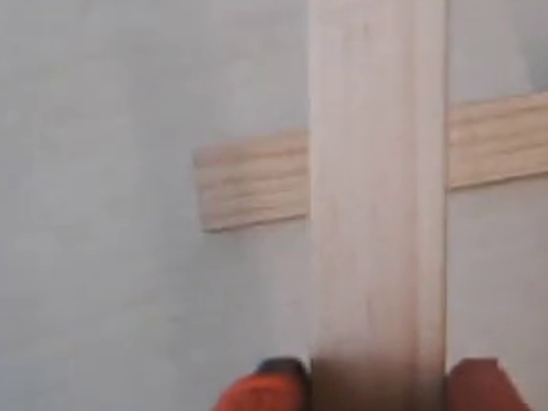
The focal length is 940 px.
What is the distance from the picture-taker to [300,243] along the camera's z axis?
0.20 meters

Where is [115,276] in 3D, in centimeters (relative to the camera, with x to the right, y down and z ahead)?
(-3.3, 1.5, 20.0)

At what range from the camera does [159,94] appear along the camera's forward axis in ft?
0.69

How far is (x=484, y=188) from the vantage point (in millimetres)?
205

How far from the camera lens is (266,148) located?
0.665 ft

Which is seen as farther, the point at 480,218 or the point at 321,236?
the point at 480,218

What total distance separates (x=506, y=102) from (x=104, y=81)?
3.50 inches

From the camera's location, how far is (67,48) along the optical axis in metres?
0.21

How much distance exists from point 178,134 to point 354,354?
11.1 cm

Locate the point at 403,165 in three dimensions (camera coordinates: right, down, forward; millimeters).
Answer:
(15, -5, 105)

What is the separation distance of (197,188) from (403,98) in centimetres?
10.4

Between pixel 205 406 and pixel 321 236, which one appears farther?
pixel 205 406

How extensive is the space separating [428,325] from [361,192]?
1.7 centimetres

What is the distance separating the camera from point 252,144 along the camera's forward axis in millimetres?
203

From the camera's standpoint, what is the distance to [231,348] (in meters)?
0.20

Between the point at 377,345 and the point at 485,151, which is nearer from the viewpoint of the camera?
the point at 377,345

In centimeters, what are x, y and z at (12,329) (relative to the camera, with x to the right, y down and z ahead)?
(-5.2, 2.5, 19.8)

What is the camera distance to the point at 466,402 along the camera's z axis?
0.10m

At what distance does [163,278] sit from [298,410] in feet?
0.34

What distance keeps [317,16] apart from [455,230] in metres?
0.11

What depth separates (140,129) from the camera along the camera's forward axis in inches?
8.20
